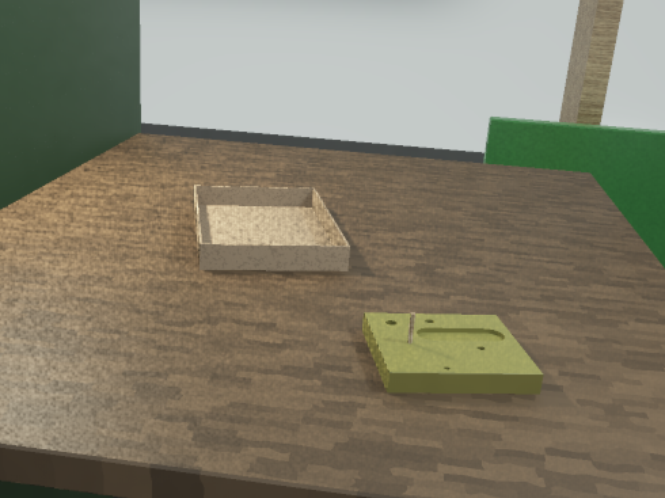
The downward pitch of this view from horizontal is 18°.
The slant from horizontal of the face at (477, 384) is 90°.
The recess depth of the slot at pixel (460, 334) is 4mm.
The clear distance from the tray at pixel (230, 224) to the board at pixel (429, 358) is 161mm.
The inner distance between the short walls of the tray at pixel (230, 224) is 246mm.
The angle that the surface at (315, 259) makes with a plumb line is 0°.
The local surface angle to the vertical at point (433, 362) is 90°.
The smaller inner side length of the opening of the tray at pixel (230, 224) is 158mm.
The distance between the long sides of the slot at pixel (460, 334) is 28mm.
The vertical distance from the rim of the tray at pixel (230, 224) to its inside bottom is 26mm.
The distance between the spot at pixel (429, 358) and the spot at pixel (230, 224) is 442mm.
